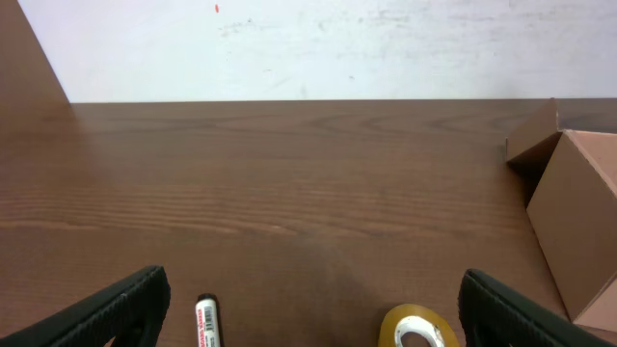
Lining up with the white cylindrical whiteboard marker — what's the left/right and up/down move for the gripper? Answer in a sentence. Answer: Shift 8.3 centimetres left and 13.5 centimetres down.
Along the direction of approach, how far does the white cylindrical whiteboard marker lie ahead of the tips? Tell me briefly. Answer: About 10.7 centimetres.
